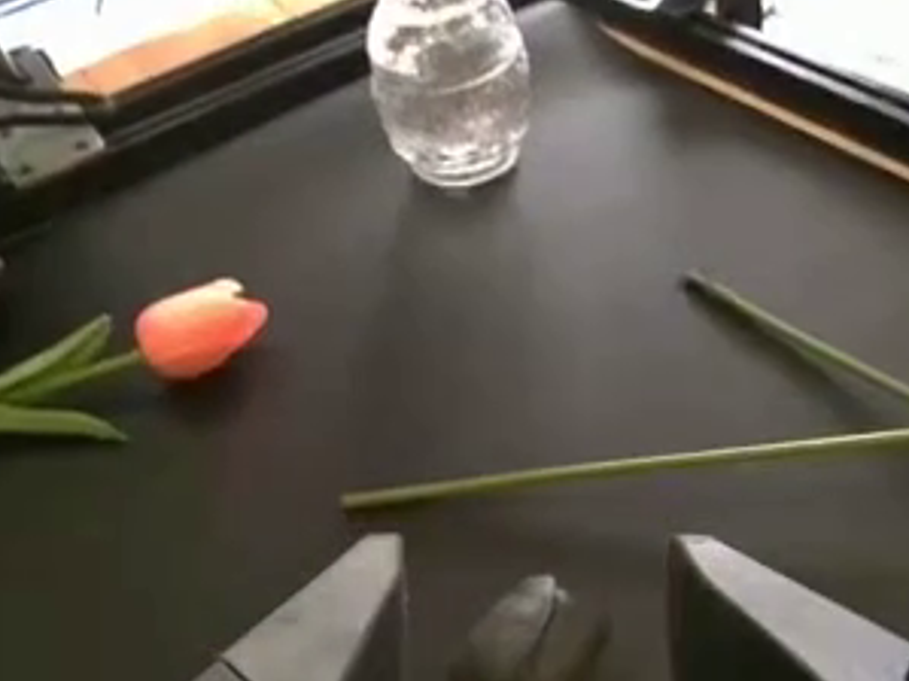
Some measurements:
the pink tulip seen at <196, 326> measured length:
49 mm.
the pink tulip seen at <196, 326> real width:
31 mm.
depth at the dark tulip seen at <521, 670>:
249 mm.
